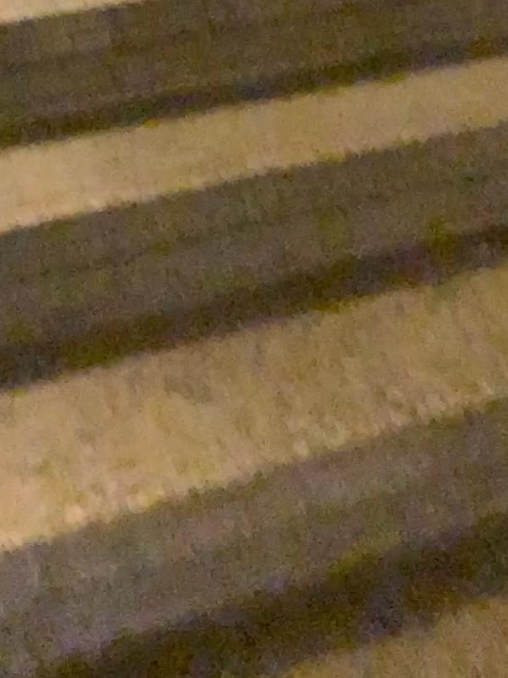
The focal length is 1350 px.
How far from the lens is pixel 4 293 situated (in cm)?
146

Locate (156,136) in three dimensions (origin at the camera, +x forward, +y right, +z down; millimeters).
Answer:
(1545, -114, -233)

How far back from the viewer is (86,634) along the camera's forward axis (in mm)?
1196

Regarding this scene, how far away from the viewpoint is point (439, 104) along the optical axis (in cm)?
160

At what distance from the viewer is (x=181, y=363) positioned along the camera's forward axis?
142 cm

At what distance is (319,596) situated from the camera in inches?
51.2

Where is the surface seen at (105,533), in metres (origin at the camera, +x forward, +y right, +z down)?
(1.22, -0.13, 0.17)

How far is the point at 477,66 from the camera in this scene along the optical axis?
1.72 metres

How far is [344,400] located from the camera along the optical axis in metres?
1.34

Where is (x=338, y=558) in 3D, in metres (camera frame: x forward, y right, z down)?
(1.31, 0.08, 0.20)

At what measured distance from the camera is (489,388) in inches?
52.8

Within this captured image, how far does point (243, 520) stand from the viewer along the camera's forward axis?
1.27 m
